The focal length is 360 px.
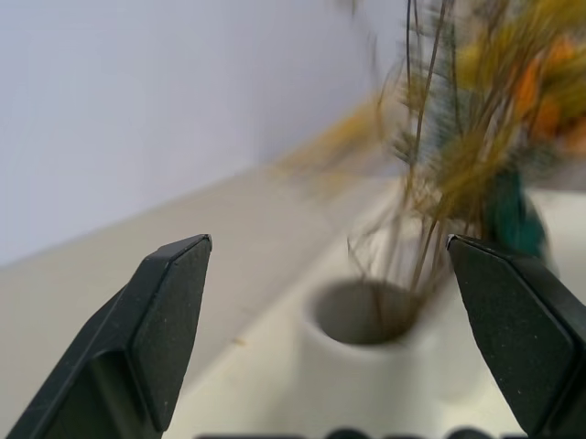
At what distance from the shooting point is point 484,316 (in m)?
0.085

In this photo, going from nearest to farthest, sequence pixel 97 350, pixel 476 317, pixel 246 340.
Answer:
pixel 97 350 < pixel 476 317 < pixel 246 340

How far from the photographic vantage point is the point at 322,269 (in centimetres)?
44.9

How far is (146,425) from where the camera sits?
67mm

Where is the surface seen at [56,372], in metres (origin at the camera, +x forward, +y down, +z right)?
(0.056, 0.024, -0.037)

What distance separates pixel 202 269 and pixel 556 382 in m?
0.079

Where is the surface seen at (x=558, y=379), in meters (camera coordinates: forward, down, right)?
(0.062, 0.028, 0.046)

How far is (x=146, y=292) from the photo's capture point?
6.7cm

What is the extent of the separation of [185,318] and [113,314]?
20 mm

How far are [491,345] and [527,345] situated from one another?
1.4 centimetres

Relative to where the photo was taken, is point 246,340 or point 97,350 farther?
point 246,340

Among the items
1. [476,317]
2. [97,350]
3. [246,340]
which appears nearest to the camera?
[97,350]

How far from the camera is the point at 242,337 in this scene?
34.3cm

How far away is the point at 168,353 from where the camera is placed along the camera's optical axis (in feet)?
0.231

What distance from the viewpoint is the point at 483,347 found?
86 millimetres

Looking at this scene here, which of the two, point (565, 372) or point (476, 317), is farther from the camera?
point (476, 317)

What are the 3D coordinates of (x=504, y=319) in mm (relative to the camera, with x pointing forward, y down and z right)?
(77, 21, 46)

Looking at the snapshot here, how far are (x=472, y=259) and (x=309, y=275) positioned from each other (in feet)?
1.158

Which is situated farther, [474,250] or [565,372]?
[474,250]

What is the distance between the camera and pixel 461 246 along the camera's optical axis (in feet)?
0.321

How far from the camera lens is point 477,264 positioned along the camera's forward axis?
0.290 feet

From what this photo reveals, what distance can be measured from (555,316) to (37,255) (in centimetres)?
63.9

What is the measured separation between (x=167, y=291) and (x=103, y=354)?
0.017 meters
